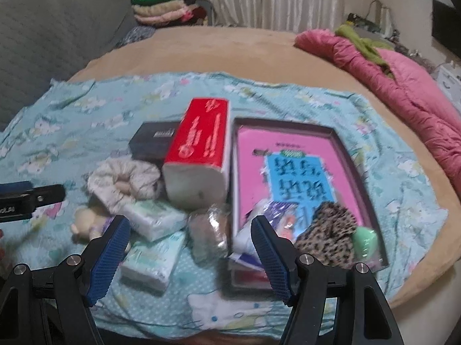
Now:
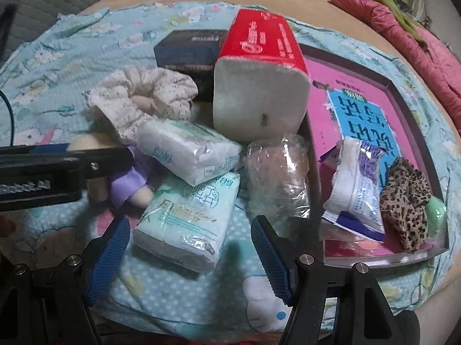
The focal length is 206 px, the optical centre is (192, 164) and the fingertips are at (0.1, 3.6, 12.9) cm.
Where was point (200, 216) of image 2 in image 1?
[156, 257]
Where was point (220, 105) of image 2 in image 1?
[170, 189]
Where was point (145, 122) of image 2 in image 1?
[124, 204]
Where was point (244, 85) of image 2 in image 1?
[183, 177]
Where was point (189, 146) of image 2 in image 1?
[147, 220]
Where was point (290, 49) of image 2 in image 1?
[214, 146]
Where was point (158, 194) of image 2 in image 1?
[133, 246]
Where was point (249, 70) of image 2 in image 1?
[183, 169]
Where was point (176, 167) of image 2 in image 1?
[141, 231]
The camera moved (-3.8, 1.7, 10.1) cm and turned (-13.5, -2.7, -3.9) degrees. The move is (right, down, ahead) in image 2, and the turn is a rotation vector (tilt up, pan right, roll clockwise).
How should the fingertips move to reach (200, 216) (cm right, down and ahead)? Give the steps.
Match in image 1: (156, 257)
Lens distortion: too large to triangulate
Depth by eye ~ 12.3 cm
Right of the camera = (x - centre x) * depth / focal length = (200 - 192) * 12.3 / 206 = 0.5 cm
Down from the camera = (y - centre y) * depth / focal length = (216 - 164) * 12.3 / 206 = 3.1 cm
Offset = (right, down, depth) - fingertips = (0.5, 3.1, 12.3) - (0.1, 3.6, 12.9) = (0.4, -0.5, -0.6) cm
Between the fingers? yes
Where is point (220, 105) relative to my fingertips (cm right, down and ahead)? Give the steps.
Match in image 1: (170, 189)
Lens distortion: small
Corrected for the turn = (170, 189) rotated by (13.5, 2.7, 3.9) degrees = (180, 139)
Disparity in x = 180 - 220 = -40 px
Pixels from centre = 180 - 192 = -12 px
Depth = (focal length * move right - pixels from centre * move ahead) / disparity = (206 * (-3.8) - (-12) * 10.1) / (-40) = (-782.8 - (-121.2)) / (-40) = -661.6 / (-40) = 16.5 cm
Right of the camera ~ 2.4 cm
Down from the camera ~ -5.0 cm
Offset = (right, down, depth) - fingertips = (2.4, -5.0, 16.5) - (0.1, 3.6, 12.9) = (2.3, -8.6, 3.6) cm
Between the fingers? no
